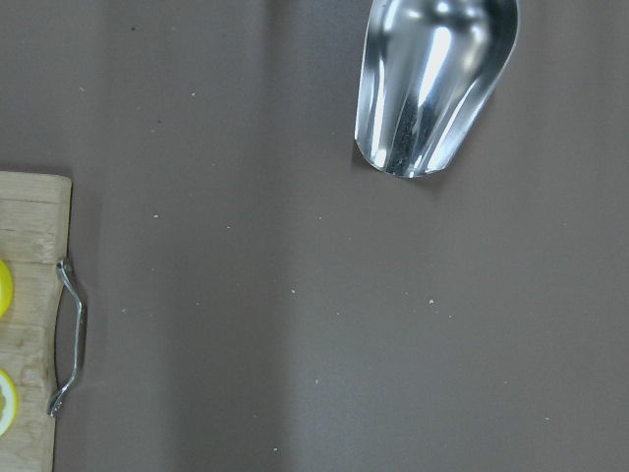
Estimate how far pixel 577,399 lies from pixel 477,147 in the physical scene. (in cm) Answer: Roughly 20.1 cm.
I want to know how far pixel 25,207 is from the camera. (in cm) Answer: Roughly 33.2 cm from the viewpoint.
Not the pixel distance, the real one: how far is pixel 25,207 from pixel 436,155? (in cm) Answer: Best guess: 30.0 cm.
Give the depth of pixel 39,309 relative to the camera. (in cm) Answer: It's about 33.2 cm away.
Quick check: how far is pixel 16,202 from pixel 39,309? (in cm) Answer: I'd say 8.0 cm.
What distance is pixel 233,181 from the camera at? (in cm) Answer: Estimated at 34.3 cm.
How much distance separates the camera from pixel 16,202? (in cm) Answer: I'd estimate 33.2 cm.
